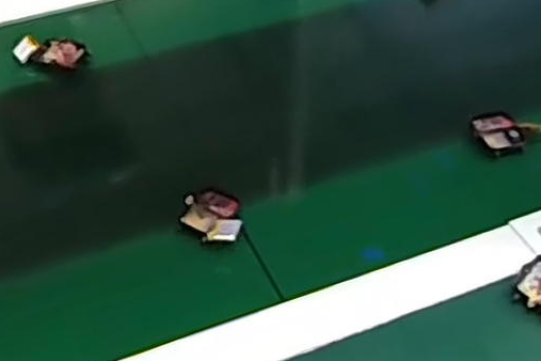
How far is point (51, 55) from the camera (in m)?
0.723
